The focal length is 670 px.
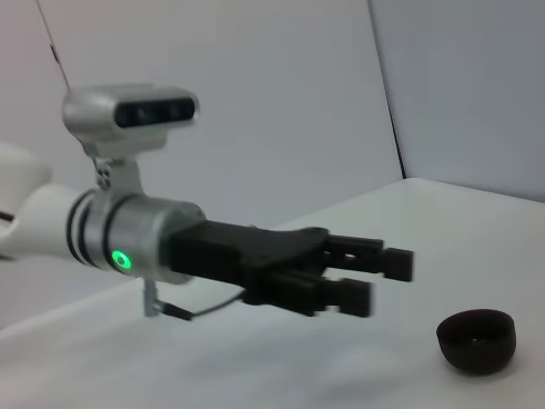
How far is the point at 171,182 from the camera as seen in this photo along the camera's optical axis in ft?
2.788

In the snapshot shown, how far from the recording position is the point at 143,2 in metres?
0.799

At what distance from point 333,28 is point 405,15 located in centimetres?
9.8

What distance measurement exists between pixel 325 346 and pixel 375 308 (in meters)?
0.069

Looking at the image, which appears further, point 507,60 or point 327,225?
point 327,225

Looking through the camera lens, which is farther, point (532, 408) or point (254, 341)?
point (254, 341)

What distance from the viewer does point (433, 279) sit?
618 mm

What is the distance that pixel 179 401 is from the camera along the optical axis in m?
0.527

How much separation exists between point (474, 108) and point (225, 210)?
1.093ft

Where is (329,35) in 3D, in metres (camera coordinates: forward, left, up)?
(0.887, -0.074, 0.221)

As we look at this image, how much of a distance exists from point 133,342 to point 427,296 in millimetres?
289

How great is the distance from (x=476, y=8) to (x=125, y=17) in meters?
0.392

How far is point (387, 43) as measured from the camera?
2.930ft

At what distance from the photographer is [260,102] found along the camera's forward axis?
871 millimetres

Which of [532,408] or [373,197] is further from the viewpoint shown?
[373,197]

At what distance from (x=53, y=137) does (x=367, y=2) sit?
43.6 cm

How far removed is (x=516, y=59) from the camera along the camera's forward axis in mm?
696

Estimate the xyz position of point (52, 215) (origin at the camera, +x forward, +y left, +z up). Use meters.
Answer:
(0.502, 0.162, -0.008)

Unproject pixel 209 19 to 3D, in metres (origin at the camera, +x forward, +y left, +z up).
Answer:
(0.828, 0.076, 0.224)

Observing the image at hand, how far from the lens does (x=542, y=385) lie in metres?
0.426

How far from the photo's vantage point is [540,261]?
0.595m

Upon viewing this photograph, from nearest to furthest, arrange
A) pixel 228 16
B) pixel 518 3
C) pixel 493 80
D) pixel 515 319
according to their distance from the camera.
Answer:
pixel 515 319 < pixel 518 3 < pixel 493 80 < pixel 228 16

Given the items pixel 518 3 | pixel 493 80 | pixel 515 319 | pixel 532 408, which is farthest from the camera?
pixel 493 80
